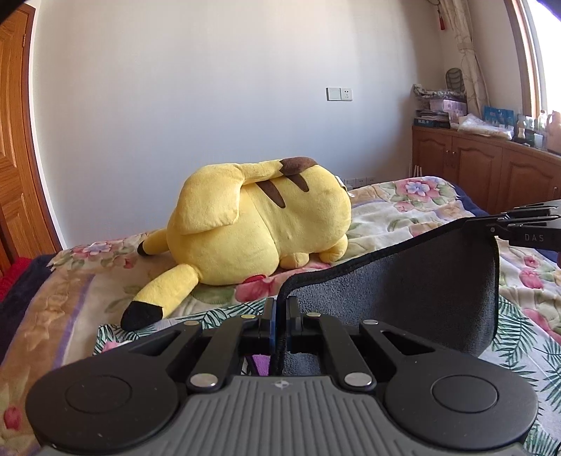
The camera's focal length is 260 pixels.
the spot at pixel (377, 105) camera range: 57.1 inches.
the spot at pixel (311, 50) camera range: 47.9 inches.
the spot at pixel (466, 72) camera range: 43.6 inches.
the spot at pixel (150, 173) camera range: 51.3 inches.
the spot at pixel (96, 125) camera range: 42.5 inches.
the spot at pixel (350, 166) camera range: 62.8 inches.
